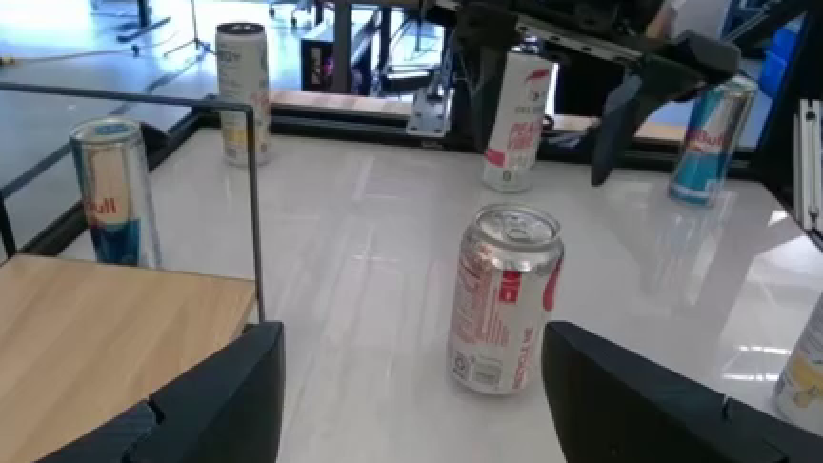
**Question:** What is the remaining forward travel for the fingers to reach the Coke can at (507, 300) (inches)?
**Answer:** 9.7in or so.

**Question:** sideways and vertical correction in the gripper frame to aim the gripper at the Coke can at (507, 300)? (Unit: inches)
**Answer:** It's 3.2in right and 4.2in down.

